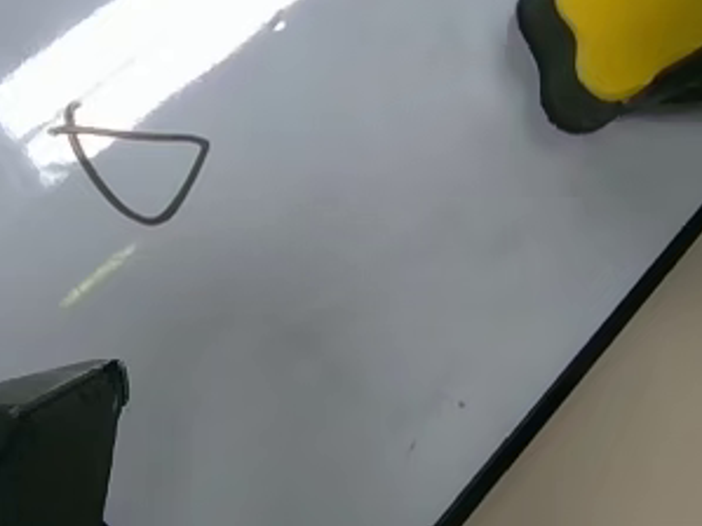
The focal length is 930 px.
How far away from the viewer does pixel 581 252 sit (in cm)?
19.8

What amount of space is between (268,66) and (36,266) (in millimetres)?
55

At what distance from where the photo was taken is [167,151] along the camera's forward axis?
0.498 feet

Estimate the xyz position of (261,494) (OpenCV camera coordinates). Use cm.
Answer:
(-1.5, 3.8, 15.2)

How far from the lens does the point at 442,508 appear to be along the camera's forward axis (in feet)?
0.562

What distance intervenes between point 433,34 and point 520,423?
7.8cm

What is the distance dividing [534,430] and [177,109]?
0.307 feet

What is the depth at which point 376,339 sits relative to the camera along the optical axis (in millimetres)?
169

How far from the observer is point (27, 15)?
0.470ft

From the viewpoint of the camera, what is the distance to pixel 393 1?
18.0 centimetres

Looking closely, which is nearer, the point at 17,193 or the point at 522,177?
the point at 17,193

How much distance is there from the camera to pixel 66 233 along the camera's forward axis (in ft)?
0.460

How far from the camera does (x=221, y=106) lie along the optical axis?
15.8cm

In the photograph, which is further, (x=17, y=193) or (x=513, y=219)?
(x=513, y=219)

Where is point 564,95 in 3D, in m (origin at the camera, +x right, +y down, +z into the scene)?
(0.044, -0.034, 0.193)

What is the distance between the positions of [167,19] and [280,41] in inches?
0.82

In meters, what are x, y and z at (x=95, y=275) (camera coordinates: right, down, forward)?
(-0.039, 0.002, 0.142)

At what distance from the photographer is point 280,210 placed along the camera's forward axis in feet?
0.530

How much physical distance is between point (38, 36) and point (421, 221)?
7.5 centimetres
